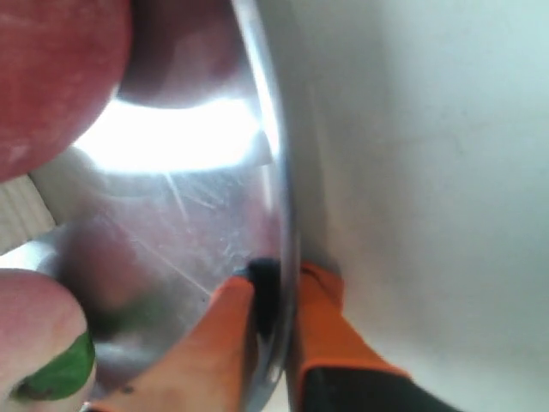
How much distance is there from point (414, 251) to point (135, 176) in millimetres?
86

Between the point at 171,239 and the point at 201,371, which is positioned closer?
the point at 201,371

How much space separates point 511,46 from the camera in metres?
0.07

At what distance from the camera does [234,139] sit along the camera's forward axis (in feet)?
0.37

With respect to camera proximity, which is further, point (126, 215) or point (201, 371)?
point (126, 215)

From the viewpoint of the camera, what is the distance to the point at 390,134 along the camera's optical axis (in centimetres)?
9.0

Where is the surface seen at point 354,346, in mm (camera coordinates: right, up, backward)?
(15, -29, -79)

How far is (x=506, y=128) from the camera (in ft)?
0.26

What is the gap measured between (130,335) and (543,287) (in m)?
0.14

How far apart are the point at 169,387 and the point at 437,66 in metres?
0.07

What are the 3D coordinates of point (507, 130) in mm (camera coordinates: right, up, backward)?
(43, 11, -79)

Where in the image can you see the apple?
(51, 77)

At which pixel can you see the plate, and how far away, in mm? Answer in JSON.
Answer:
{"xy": [193, 215], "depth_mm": 129}

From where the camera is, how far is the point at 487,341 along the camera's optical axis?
10.0 cm

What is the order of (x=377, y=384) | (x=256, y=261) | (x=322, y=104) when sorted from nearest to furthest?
(x=377, y=384), (x=322, y=104), (x=256, y=261)

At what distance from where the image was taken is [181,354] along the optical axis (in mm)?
75

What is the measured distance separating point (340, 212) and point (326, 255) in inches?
0.57

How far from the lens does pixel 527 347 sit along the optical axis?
0.314ft

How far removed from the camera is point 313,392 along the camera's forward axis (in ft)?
0.23
